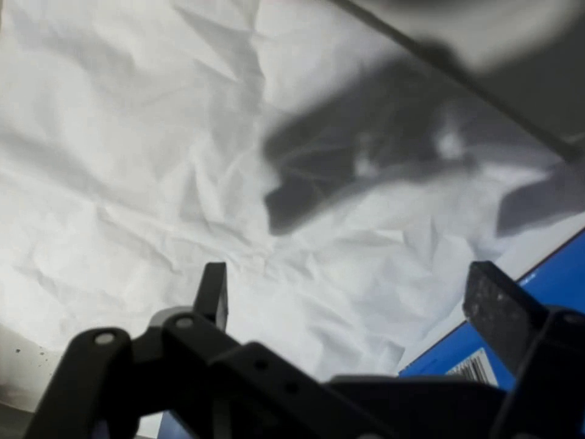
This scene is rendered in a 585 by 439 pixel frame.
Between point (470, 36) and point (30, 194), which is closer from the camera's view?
point (470, 36)

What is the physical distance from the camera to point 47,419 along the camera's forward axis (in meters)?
0.079

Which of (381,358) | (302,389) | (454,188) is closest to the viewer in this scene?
(302,389)

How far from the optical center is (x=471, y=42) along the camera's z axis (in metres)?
0.147

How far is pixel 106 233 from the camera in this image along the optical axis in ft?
0.618

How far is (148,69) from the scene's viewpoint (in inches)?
5.68

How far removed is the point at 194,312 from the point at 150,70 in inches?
3.19

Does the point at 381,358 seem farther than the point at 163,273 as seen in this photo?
Yes

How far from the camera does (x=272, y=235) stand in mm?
194

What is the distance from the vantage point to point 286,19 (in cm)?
13.7

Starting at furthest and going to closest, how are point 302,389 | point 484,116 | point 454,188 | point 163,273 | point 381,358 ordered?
point 381,358, point 163,273, point 454,188, point 484,116, point 302,389

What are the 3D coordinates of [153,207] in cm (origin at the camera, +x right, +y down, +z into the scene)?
(-5.7, -0.5, 18.0)

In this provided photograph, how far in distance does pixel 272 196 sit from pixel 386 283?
77 mm

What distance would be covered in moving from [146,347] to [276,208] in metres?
0.089

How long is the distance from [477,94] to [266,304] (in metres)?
0.132

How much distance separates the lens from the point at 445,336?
0.248m

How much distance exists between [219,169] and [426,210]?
0.289 feet

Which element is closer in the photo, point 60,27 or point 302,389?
point 302,389

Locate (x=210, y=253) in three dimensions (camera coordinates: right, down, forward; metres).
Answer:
(-0.037, 0.016, 0.199)

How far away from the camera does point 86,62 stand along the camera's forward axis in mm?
143

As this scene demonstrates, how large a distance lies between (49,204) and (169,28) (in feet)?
0.300

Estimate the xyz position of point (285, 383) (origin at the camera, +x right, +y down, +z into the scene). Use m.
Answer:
(-0.001, 0.031, 0.085)

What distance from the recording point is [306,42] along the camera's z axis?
0.466 ft
